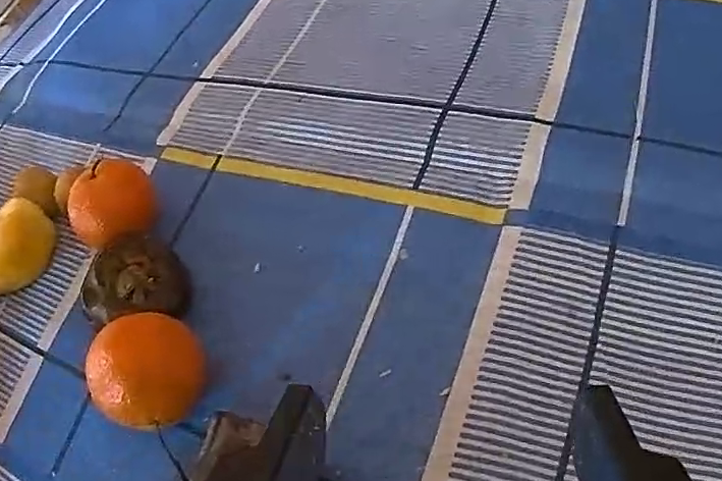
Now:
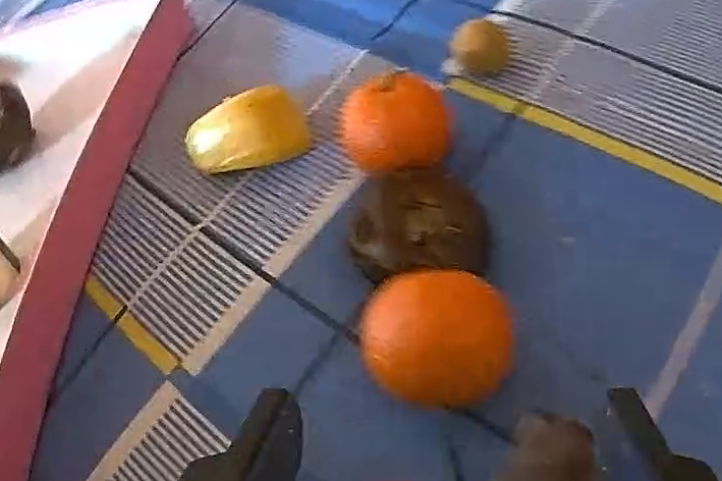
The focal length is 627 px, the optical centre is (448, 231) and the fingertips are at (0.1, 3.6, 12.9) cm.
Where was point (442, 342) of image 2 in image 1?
[135, 374]
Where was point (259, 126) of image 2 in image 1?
[13, 230]
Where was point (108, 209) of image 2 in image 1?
out of view
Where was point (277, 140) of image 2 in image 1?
[27, 240]
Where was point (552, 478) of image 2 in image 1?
[224, 466]
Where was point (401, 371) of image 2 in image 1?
[111, 403]
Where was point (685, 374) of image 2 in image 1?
[360, 359]
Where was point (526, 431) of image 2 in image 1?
[208, 431]
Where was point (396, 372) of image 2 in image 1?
[109, 405]
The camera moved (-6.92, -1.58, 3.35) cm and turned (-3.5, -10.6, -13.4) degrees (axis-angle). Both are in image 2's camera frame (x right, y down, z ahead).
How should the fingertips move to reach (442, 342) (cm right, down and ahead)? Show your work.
Match in image 1: (135, 374)
Lens distortion: too large to triangulate
Depth ≈ 16.0 cm
Right of the camera = (x - centre x) * depth / focal length = (442 - 448) * 16.0 / 627 = -0.2 cm
Down from the camera = (y - centre y) * depth / focal length = (342 - 231) * 16.0 / 627 = 2.8 cm
From the fingertips = (right, down, depth) - fingertips = (-0.2, 2.8, 16.0) - (0.1, 3.6, 12.9) = (-0.3, -0.8, 3.1) cm
If I closed now, would that point be between the fingertips? no
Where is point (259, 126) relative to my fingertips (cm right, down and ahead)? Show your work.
Match in image 1: (13, 230)
Lens distortion: too large to triangulate
Depth ≈ 22.3 cm
Right of the camera ≈ -7.0 cm
Down from the camera ≈ -3.9 cm
From the fingertips = (right, down, depth) - fingertips = (-7.0, -3.9, 22.3) - (0.1, 3.6, 12.9) = (-7.1, -7.5, 9.4) cm
If I closed now, would that point be between the fingertips? no
